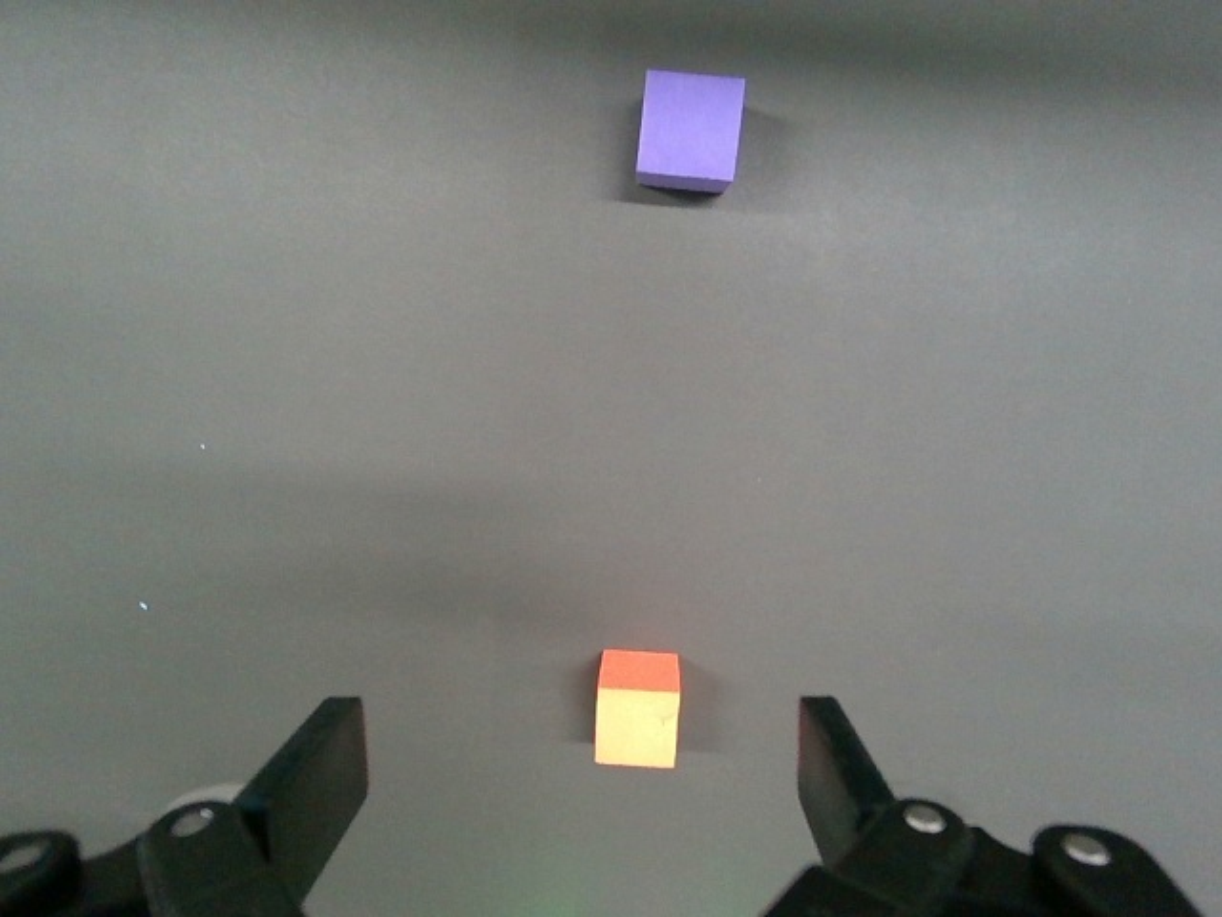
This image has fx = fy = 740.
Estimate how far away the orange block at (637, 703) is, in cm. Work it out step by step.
Physical size ≈ 8.2 cm
Edge pixels: (634, 764), (640, 652)
Size in the image = √((640 - 634)² + (764 - 652)²) = 112 px
Distance = focal length × physical size / size in the image = 740 × 8.2 / 112 = 54.2 cm
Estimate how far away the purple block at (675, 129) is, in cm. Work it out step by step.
Physical size ≈ 5.9 cm
Edge pixels: (642, 126), (737, 136)
Size in the image = √((737 - 642)² + (136 - 126)²) = 96 px
Distance = focal length × physical size / size in the image = 740 × 5.9 / 96 = 45.5 cm
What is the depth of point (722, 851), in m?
0.628
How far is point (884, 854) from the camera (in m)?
0.099
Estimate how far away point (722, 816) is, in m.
0.621
